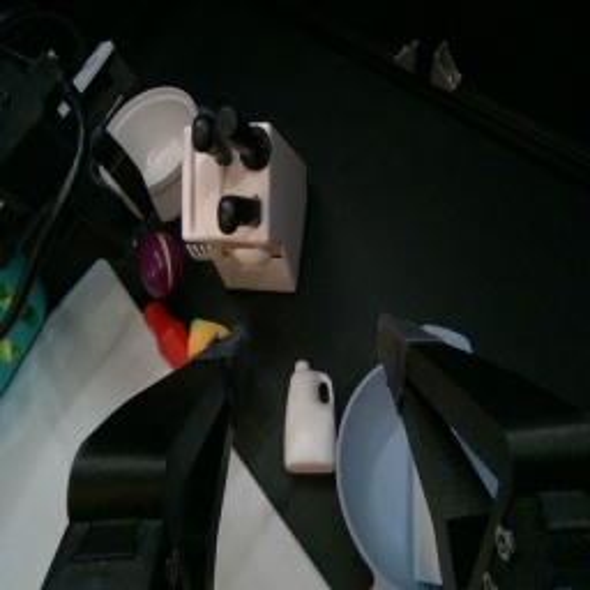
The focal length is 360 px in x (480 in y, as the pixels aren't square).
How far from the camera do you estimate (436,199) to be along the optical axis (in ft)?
1.165

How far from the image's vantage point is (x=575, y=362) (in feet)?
0.906

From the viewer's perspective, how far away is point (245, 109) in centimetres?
46.4

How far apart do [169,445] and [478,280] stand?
30.9 centimetres

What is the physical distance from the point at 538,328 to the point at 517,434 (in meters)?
0.268

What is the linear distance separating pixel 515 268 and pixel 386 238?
0.370 ft

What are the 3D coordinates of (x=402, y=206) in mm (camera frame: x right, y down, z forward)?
(108, -67, 361)

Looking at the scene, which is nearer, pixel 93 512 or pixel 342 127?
pixel 93 512

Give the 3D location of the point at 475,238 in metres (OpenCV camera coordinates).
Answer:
(0.167, -0.040, 0.331)

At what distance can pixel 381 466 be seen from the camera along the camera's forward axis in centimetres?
27.0

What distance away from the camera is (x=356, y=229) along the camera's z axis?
0.362 metres

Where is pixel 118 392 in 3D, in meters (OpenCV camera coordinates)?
(-0.166, 0.069, 0.341)

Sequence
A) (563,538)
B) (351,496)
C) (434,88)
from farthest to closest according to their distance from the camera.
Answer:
1. (434,88)
2. (351,496)
3. (563,538)

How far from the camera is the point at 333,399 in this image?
285mm

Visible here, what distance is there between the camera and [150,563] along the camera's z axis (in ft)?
0.214

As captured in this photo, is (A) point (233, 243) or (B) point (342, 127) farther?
(B) point (342, 127)

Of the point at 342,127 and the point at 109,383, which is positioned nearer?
the point at 109,383

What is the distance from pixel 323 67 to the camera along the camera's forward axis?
462 mm

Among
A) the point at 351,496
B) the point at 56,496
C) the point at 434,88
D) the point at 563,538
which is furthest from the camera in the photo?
the point at 434,88

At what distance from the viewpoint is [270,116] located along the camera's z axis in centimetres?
45.0

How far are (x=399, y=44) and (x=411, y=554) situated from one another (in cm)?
39.7

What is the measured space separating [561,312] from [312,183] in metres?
0.245

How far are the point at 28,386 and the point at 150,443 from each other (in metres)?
0.376
